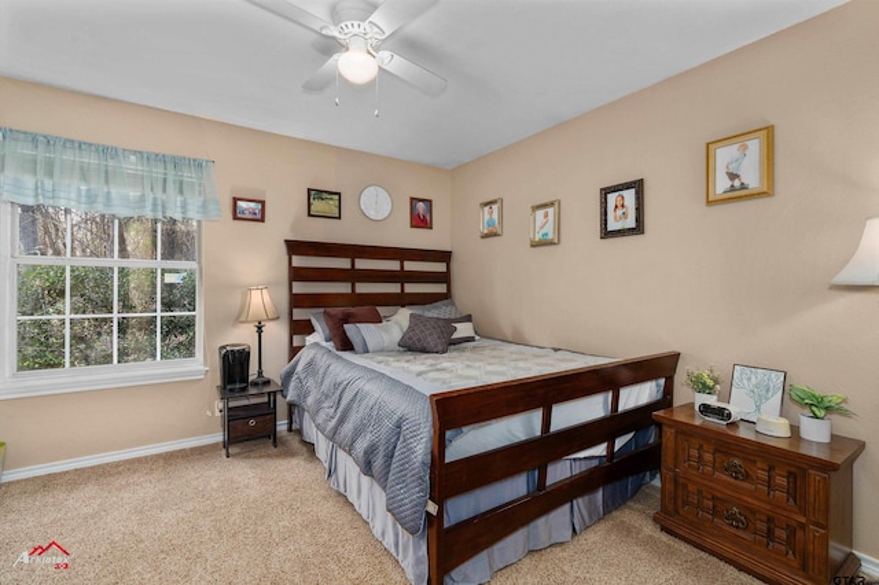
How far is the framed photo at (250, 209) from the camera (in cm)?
341.4
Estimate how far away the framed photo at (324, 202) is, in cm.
377.7
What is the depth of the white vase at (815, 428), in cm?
179.7
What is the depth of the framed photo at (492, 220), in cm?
396.0
